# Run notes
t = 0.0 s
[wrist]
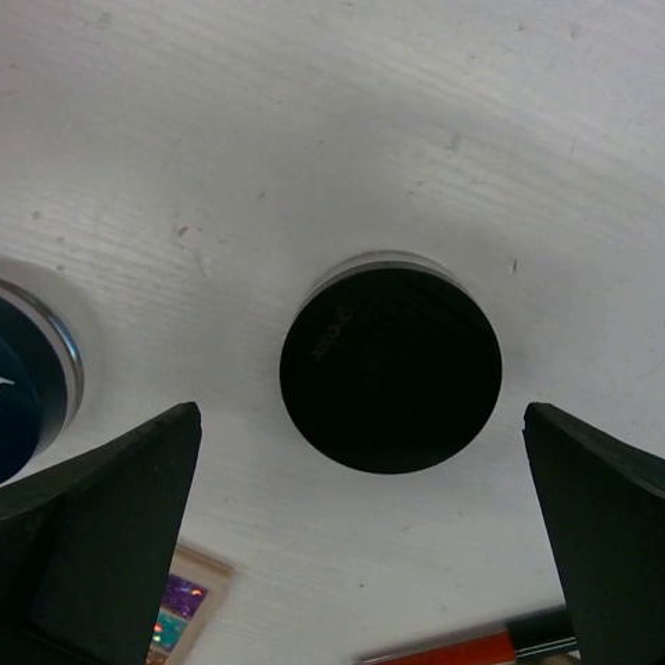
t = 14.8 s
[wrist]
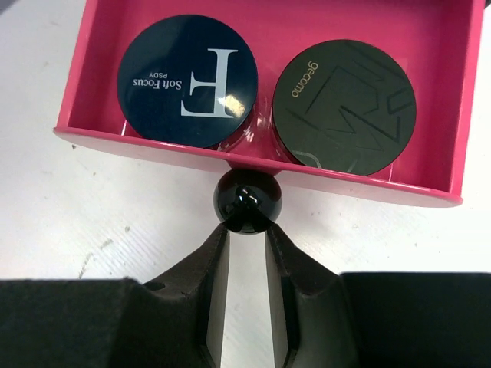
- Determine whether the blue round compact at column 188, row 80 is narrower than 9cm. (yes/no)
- Yes.
